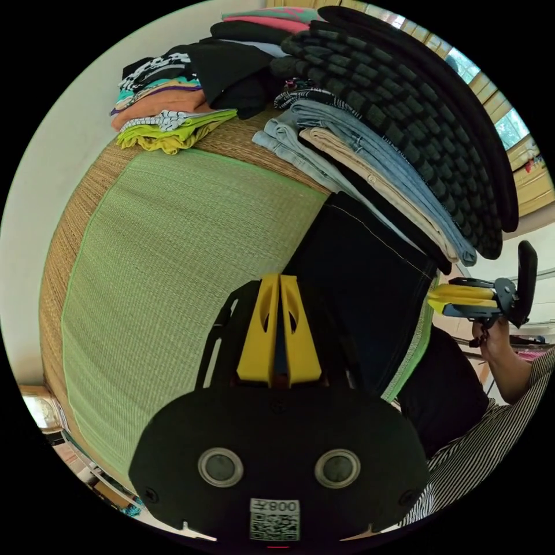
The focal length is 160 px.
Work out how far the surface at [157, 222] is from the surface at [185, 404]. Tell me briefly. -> Looks like 28 cm.
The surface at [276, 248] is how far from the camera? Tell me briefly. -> I'd say 23 cm.
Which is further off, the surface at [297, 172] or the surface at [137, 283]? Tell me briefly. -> The surface at [297, 172] lies farther out.
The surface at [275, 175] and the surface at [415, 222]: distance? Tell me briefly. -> 26 cm or so.
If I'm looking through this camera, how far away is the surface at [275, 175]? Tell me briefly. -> Looks like 25 cm.
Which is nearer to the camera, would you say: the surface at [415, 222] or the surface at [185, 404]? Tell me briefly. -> That would be the surface at [185, 404].
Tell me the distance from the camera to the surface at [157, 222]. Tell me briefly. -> Close to 21 cm.
